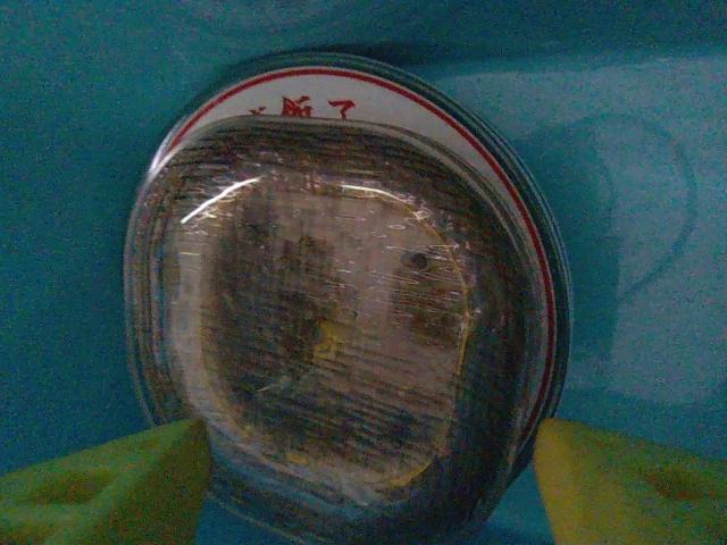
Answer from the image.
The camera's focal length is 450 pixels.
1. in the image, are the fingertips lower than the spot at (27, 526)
No
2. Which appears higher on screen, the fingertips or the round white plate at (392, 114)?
The round white plate at (392, 114)
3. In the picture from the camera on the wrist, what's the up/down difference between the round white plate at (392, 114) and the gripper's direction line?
5.7 cm up
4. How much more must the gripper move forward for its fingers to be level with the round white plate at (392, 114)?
About 7.4 cm
